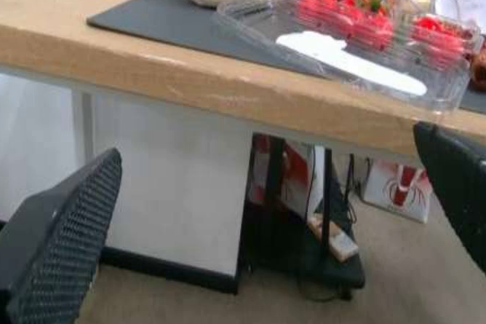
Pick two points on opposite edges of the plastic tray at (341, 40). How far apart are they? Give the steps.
Physical size ≈ 19.6 cm
Edge pixels: (221, 4), (468, 79)
Size in the image = √((468 - 221)² + (79 - 4)²) = 258 px
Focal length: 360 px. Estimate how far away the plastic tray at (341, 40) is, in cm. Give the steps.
Depth = focal length · physical size / size in the image = 360 · 19.6 / 258 = 27.3 cm
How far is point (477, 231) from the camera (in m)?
0.090
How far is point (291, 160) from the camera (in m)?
1.176
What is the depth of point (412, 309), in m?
1.186
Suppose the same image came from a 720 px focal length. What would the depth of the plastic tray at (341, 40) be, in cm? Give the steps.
Depth = focal length · physical size / size in the image = 720 · 19.6 / 258 = 54.7 cm
